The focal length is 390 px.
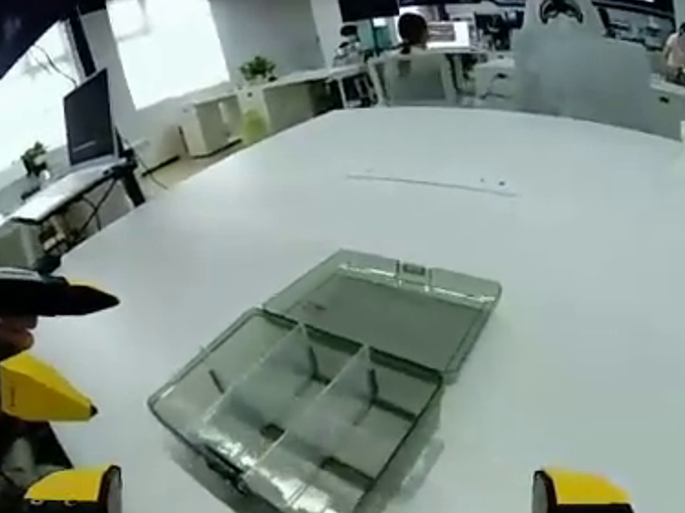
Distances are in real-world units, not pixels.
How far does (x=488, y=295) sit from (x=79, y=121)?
3.506 ft

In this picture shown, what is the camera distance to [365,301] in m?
0.33

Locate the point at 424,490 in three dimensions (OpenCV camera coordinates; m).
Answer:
(0.051, 0.135, 0.193)

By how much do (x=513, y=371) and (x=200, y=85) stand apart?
17.235 ft

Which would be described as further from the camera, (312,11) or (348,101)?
(312,11)

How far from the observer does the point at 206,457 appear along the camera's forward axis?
18.8 centimetres

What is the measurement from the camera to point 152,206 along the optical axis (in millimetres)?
785

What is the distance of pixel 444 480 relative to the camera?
0.20 m

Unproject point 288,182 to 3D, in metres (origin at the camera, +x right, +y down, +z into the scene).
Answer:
(-0.099, -0.140, 0.710)

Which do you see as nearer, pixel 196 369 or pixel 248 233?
pixel 196 369

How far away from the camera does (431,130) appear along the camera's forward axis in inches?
34.87

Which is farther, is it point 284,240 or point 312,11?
point 312,11

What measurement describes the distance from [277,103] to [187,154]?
4.877 feet

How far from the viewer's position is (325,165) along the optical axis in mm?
758

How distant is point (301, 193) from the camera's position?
64.1 cm

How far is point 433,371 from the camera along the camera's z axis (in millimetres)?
216

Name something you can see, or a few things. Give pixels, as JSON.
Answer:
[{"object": "tray", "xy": [293, 427]}]

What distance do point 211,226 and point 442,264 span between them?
37.7 cm
